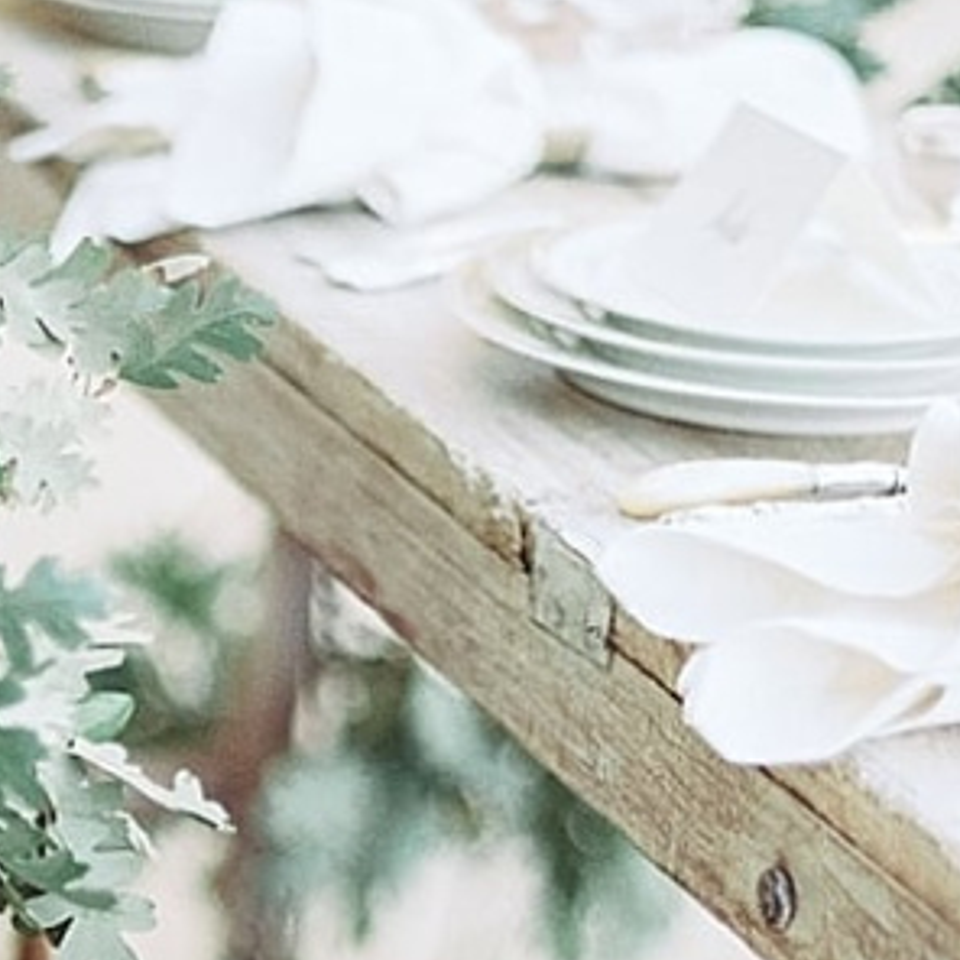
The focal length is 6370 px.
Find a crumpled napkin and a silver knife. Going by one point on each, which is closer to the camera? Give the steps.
Crumpled napkin: pixel (309, 105), depth: about 314.5 cm
Silver knife: pixel (754, 484), depth: about 271.5 cm
Comparison: 271.5 < 314.5
Closer: silver knife
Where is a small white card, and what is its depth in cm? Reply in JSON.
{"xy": [728, 222], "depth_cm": 287.0}
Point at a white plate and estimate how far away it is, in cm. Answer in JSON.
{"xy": [767, 400], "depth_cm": 279.1}
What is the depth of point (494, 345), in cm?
293.4
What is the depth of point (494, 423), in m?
2.841
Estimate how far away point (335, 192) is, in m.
3.148
